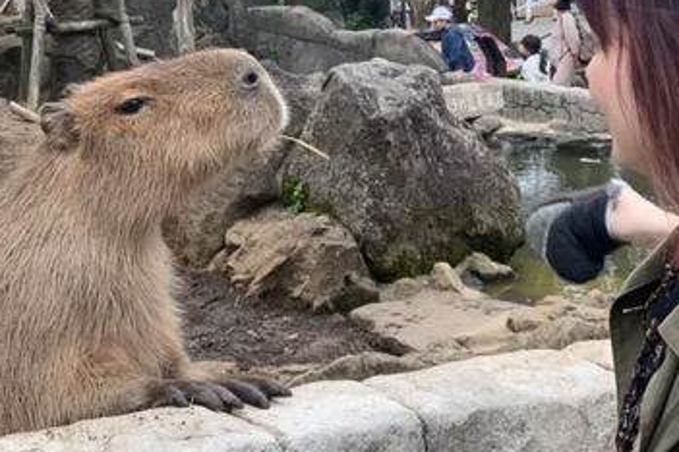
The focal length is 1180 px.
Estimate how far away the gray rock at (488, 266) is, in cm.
559.4
